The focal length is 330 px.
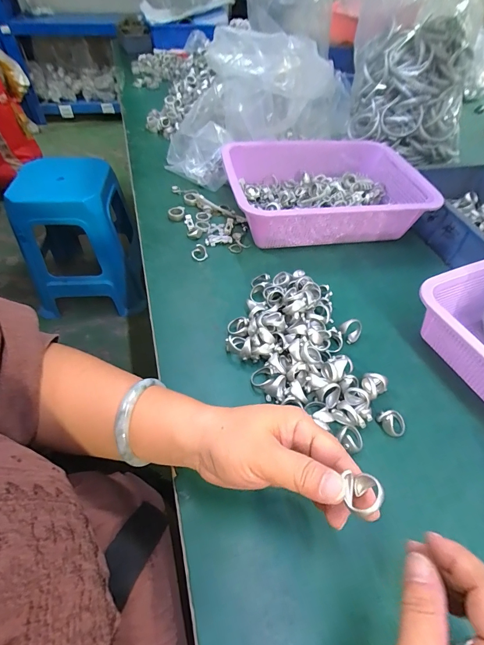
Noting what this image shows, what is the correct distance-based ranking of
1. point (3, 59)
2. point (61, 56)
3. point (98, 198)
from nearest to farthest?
point (98, 198) < point (3, 59) < point (61, 56)

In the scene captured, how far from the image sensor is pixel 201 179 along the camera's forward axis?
590mm

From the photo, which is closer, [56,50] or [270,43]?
[270,43]

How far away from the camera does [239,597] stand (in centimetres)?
23.8

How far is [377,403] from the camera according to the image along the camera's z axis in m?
0.343

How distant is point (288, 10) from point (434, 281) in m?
0.896

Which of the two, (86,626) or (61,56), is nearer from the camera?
(86,626)

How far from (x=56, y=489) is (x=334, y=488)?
0.548 ft

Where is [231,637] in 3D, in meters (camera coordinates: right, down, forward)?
(-0.007, 0.214, 0.224)

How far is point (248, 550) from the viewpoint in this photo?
0.846 ft

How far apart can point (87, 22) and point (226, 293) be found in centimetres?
249.6

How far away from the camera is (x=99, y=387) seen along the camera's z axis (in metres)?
0.266

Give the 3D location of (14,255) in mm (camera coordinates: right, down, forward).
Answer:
(-1070, -315, 1561)

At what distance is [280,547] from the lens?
0.860 feet

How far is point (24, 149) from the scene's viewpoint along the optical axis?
1.663 m

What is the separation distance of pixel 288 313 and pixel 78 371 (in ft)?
0.744

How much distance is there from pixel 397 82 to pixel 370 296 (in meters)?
0.430

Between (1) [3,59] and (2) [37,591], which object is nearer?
(2) [37,591]

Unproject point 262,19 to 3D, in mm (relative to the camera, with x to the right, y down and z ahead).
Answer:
(53, -784, 857)

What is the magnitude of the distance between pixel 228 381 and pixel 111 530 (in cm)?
16.8

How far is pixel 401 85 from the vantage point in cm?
59.0

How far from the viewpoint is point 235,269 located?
0.473 m

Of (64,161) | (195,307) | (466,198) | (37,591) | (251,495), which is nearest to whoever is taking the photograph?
(37,591)
